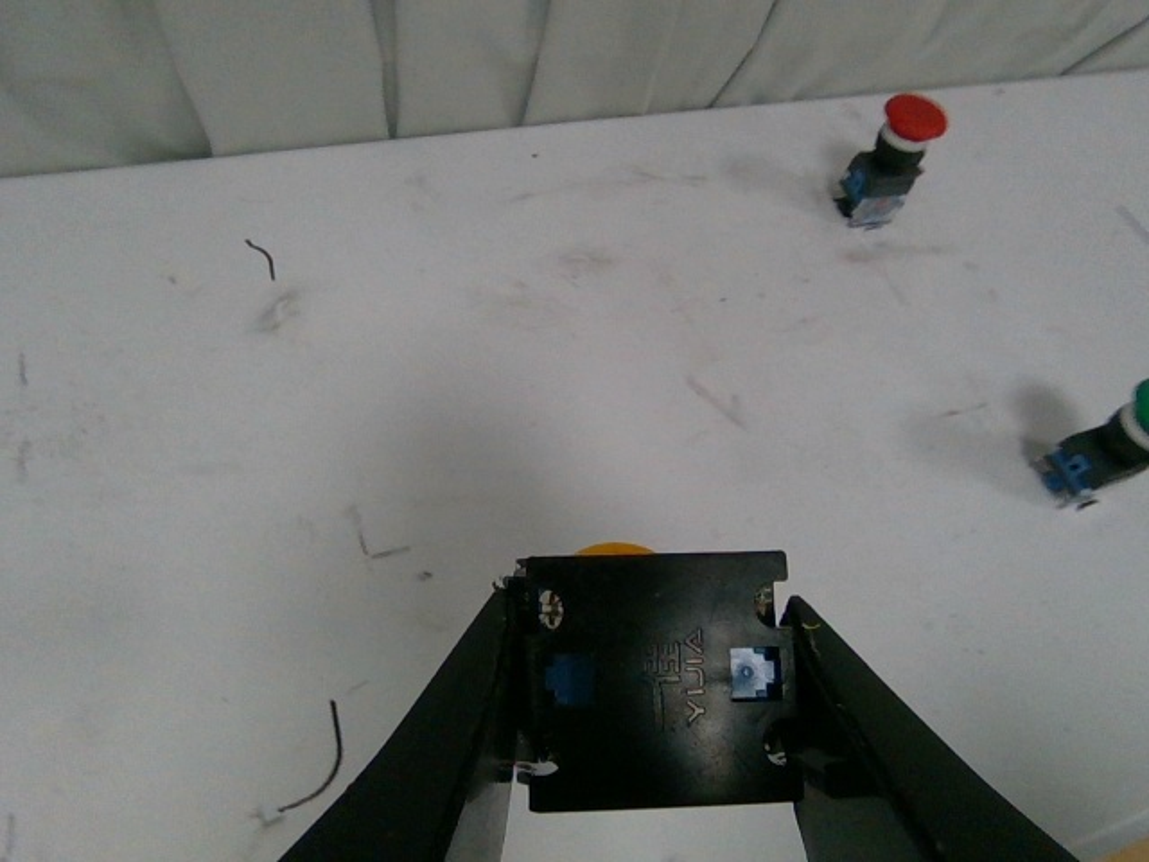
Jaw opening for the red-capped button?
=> 3.5 centimeters
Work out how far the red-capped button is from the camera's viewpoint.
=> 41.5 centimeters
